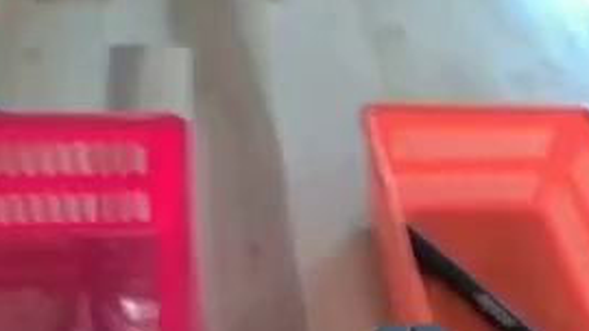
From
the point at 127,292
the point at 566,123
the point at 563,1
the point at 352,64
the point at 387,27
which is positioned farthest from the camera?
the point at 563,1

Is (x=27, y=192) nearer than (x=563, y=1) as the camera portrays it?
Yes

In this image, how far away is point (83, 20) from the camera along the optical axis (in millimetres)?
421

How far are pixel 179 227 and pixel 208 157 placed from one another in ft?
0.249

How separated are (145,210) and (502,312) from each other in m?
0.158

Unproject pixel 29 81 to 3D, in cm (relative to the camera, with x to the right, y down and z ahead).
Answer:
(-13.5, -4.2, 37.9)

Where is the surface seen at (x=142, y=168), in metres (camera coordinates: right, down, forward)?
(-0.061, 0.002, 0.294)

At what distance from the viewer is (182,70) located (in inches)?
15.71

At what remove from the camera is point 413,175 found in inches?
12.89

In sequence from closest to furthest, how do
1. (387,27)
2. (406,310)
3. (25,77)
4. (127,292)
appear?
(406,310)
(127,292)
(25,77)
(387,27)

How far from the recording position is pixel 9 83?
37.6cm

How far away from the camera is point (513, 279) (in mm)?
315

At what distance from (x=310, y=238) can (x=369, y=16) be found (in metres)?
0.190

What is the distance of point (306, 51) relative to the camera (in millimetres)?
424

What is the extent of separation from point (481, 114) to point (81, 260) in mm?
184

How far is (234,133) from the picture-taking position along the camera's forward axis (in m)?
0.368

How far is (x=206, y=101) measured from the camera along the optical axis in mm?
384

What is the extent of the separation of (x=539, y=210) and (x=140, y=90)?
0.215 meters

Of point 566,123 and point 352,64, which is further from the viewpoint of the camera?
point 352,64

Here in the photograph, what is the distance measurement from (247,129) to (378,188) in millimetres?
107

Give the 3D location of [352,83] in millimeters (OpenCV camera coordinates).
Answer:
(34, -46, 408)

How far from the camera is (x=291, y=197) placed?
342 millimetres
